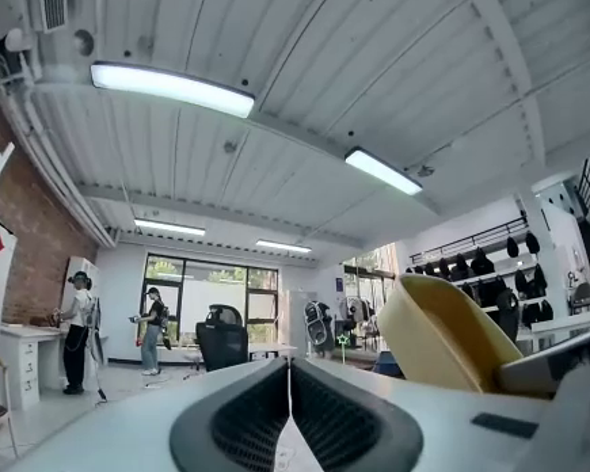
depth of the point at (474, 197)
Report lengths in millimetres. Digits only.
3014
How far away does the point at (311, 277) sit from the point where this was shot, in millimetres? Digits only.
5728
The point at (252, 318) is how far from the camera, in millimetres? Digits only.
4958
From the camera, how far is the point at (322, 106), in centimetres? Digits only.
186.3
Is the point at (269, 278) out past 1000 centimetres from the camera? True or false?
False.
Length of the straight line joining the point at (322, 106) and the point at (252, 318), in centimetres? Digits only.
478.1
